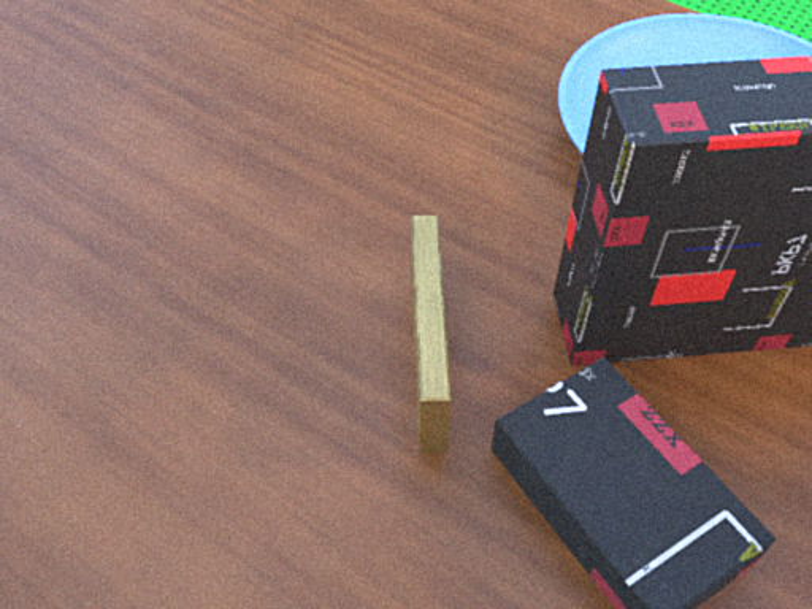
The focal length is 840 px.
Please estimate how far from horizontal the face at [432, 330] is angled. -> approx. 0°
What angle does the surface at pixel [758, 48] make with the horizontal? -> approx. 41°
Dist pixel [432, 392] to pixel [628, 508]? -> approx. 6.7 cm
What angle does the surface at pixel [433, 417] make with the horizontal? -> approx. 90°
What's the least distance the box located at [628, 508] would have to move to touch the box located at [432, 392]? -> approx. 1.5 cm
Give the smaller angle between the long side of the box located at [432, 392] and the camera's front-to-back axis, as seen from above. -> approx. 2°
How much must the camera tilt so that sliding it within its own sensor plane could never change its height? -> approx. 38°
